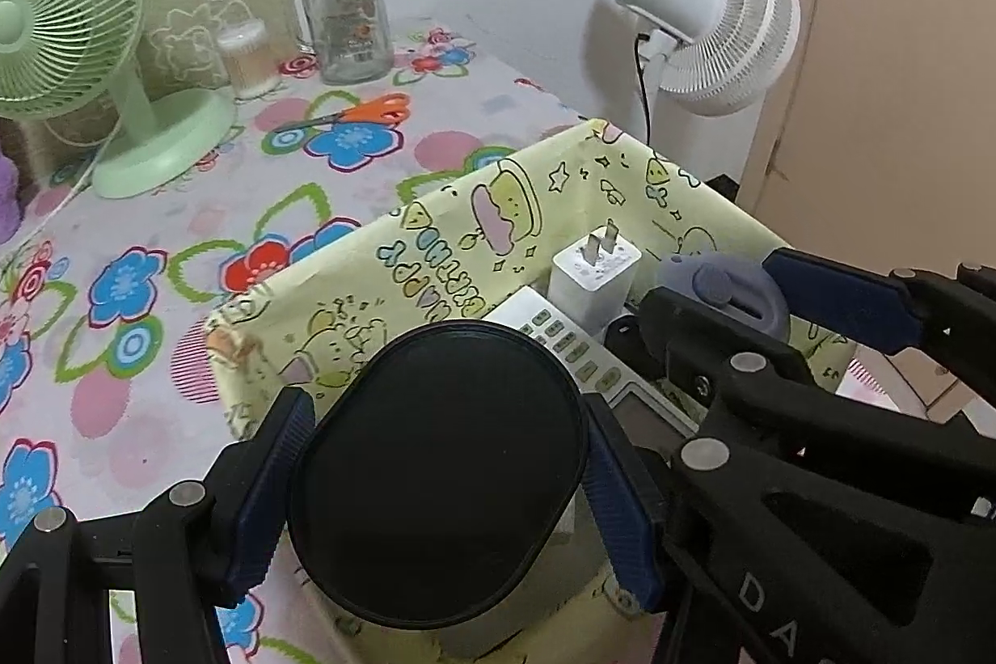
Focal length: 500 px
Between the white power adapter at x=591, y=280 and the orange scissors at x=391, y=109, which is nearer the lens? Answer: I'd say the white power adapter.
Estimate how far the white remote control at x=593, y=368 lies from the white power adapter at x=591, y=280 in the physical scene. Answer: Just about 3.9 cm.
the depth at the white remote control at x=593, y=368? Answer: Depth: 20.6 cm.
